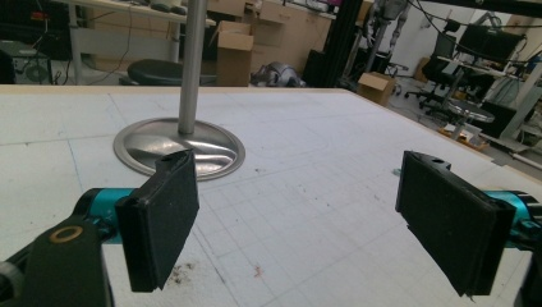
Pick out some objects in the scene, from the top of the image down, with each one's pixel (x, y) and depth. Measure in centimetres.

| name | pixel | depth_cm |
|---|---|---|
| metal stand | [384, 23] | 331.8 |
| cardboard box | [235, 41] | 213.6 |
| black computer monitor | [486, 42] | 312.3 |
| metal stand | [77, 58] | 169.2 |
| black office chair | [432, 70] | 364.3 |
| round stool | [146, 72] | 118.0 |
| cardboard box | [376, 87] | 285.8 |
| round stool | [467, 110] | 193.1 |
| metal stand | [217, 151] | 32.9 |

